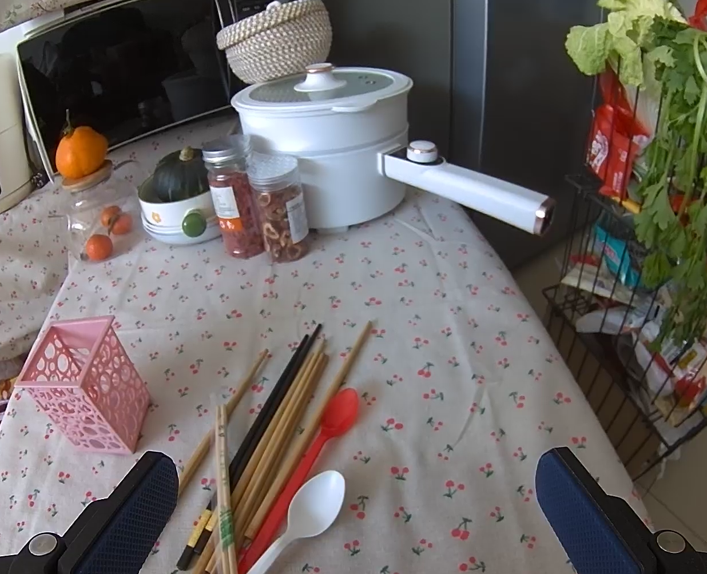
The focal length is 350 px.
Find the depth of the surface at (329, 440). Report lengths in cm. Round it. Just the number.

32

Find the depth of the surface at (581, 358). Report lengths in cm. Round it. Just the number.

53

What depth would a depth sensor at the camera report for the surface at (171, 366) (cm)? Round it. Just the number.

39

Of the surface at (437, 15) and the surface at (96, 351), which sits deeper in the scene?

surface at (437, 15)

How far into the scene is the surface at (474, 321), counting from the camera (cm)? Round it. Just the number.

41

